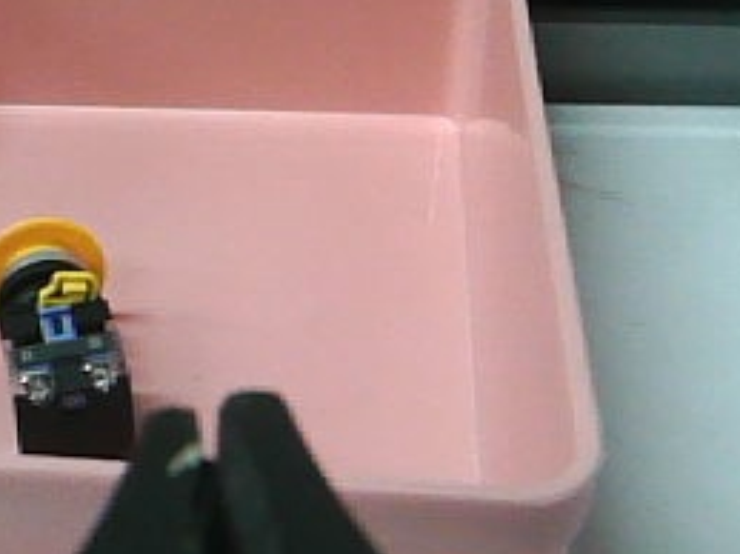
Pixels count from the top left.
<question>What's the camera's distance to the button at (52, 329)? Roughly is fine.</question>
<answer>0.36 m.</answer>
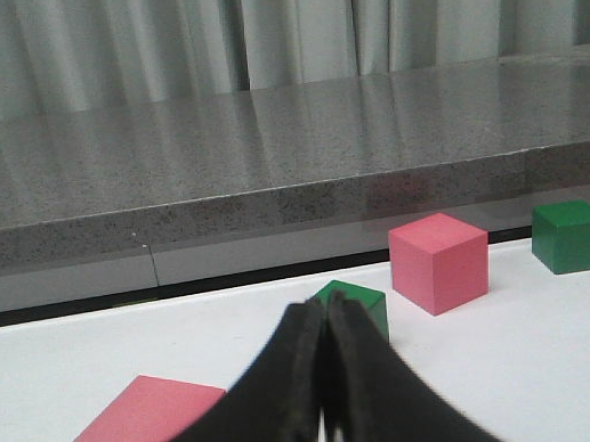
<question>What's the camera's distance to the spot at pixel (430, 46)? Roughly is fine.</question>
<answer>1.15 m.</answer>
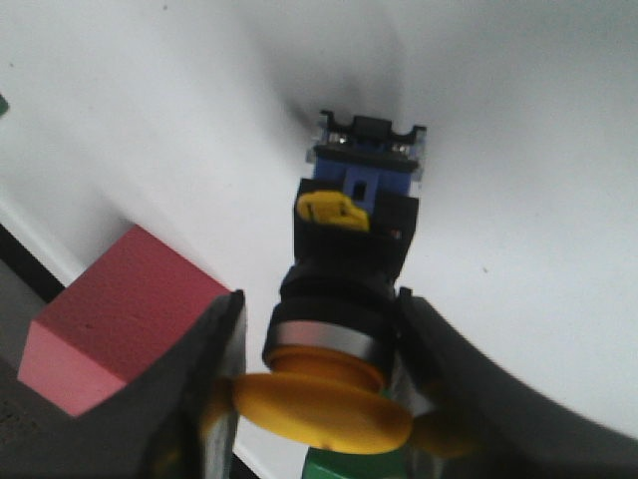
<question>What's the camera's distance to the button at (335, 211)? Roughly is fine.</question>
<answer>0.12 m.</answer>
